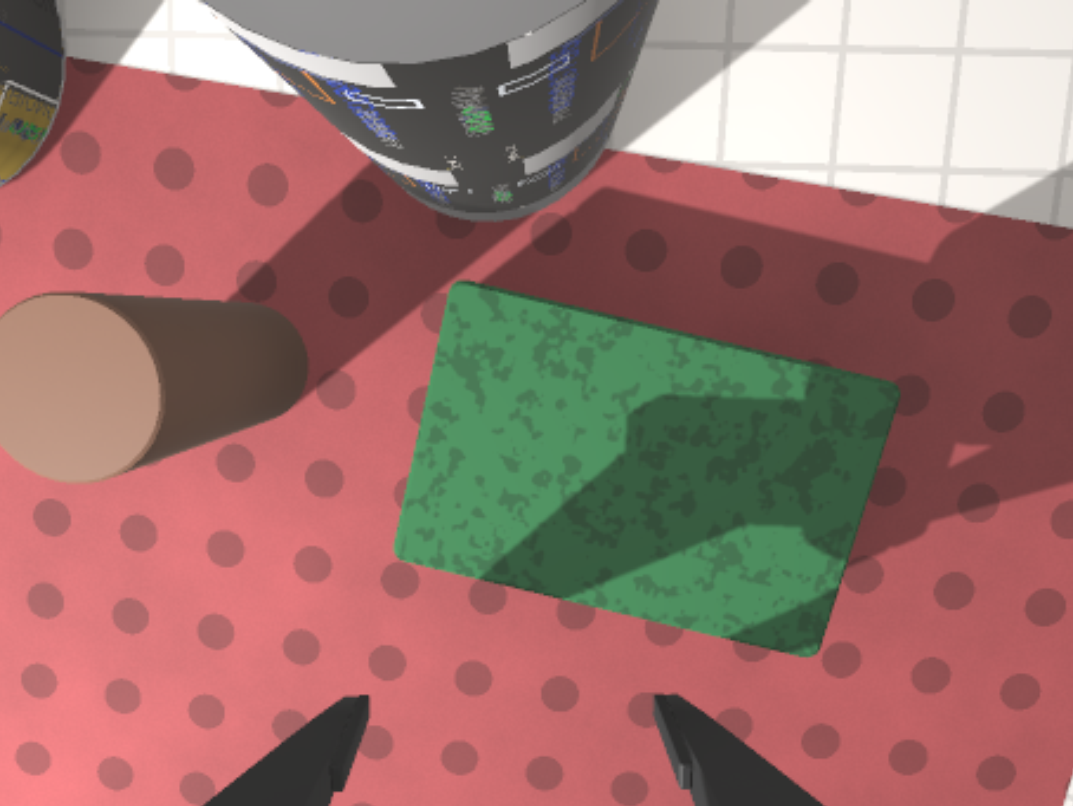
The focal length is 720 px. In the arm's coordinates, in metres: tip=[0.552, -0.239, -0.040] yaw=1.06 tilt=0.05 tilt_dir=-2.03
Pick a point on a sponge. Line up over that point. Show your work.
Sponge: at (641, 469)
Going straight down, the gripper lands at: (519, 618)
Offset right in the picture ≈ 0.026 m
Offset up in the picture ≈ 0.047 m
Picture right, in the arm's axes = (cos(yaw), sin(yaw)) = (cos(1.06), sin(1.06)) = (0.489, 0.872)
Picture up, in the arm's axes = (-sin(yaw), cos(yaw)) = (-0.872, 0.489)
Move = offset right × picture right + offset up × picture up = 0.026 × (0.489, 0.872) + 0.047 × (-0.872, 0.489) = (-0.028, 0.046) m
Goal = tip + move = (0.552, -0.239) + (-0.028, 0.046) = (0.524, -0.193) m
Length of the move = √((-0.028)² + 0.046²) = 0.054 m
Lined up to begin with (within 0.02 m)? 0.054 ≥ 0.02, so no
